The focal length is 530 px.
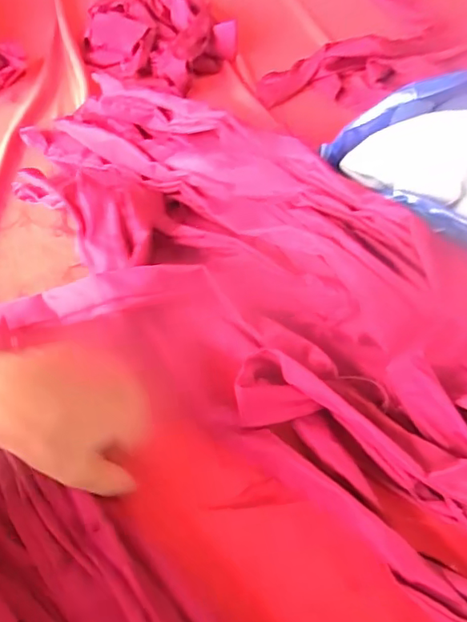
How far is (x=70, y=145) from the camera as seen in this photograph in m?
0.570

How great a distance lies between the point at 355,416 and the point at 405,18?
2.162 feet

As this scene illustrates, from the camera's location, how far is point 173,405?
0.379m

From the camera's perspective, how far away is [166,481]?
0.355m

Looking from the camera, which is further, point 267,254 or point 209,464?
point 267,254

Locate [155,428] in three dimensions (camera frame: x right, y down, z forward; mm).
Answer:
(-58, 86, 370)

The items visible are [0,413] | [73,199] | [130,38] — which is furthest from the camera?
[130,38]

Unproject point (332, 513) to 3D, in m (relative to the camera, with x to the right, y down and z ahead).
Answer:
(0.063, 0.137, 0.356)

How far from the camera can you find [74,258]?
49.1cm

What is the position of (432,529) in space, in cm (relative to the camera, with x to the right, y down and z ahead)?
(12.6, 14.6, 35.8)

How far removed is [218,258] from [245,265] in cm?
2.5

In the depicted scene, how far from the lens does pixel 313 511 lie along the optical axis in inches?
14.01

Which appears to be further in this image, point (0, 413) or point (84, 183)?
point (84, 183)

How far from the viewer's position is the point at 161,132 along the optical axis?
0.569 meters

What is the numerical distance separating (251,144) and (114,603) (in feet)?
1.335

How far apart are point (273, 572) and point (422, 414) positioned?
153 millimetres

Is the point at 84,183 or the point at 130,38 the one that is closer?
the point at 84,183

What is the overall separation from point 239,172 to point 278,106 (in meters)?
0.206

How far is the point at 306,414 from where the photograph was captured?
381 mm

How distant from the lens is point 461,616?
1.034 ft

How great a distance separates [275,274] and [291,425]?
14.1cm

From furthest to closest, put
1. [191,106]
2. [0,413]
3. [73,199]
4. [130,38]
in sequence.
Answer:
[130,38]
[191,106]
[73,199]
[0,413]

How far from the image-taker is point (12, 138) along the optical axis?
0.584 m
